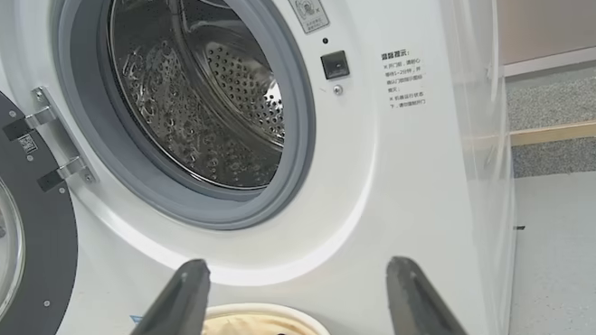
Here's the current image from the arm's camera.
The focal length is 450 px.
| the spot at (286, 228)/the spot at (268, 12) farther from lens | the spot at (286, 228) |
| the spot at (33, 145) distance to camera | 23 in |
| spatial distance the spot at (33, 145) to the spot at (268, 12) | 15 in |
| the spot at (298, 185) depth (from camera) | 20 in |
